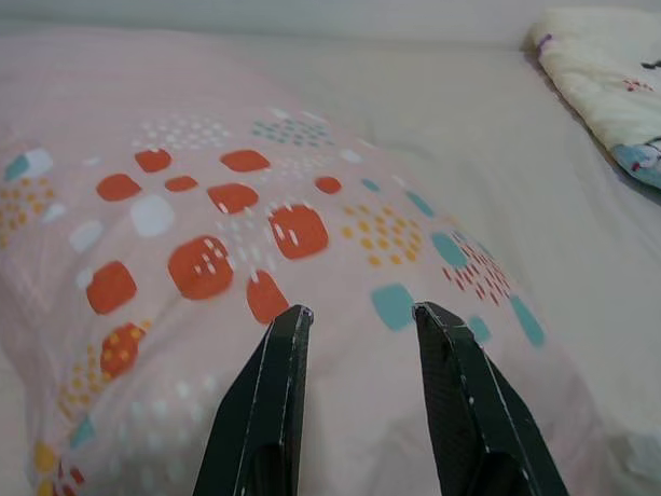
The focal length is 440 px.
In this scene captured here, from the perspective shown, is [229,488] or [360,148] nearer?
[229,488]

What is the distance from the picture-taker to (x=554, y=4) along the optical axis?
32.10 inches

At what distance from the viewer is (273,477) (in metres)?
0.07

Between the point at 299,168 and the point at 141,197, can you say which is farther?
the point at 299,168

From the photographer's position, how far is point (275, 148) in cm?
31.5

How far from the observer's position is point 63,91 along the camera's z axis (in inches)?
13.95

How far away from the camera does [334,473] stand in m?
0.19

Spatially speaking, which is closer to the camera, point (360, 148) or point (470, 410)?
point (470, 410)

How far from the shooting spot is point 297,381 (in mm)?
81

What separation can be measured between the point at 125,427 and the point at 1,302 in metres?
0.15

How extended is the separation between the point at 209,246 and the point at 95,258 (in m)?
0.06

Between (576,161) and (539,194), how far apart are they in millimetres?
116

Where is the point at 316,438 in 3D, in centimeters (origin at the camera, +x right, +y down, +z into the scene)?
(-0.6, 8.6, 19.7)

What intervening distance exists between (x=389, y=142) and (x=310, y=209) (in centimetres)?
37.5

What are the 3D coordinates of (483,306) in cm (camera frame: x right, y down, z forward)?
(9.4, 3.6, 26.9)

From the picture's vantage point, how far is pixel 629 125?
0.62m

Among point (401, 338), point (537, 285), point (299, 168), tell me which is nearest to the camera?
point (401, 338)

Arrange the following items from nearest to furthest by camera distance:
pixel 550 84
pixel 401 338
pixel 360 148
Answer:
1. pixel 401 338
2. pixel 360 148
3. pixel 550 84

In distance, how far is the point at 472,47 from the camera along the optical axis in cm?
84.3

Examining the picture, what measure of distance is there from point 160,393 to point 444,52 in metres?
0.82

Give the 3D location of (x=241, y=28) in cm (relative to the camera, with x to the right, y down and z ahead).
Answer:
(-16.3, -39.9, 79.4)

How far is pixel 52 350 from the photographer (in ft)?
0.74

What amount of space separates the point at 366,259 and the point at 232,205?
84 millimetres
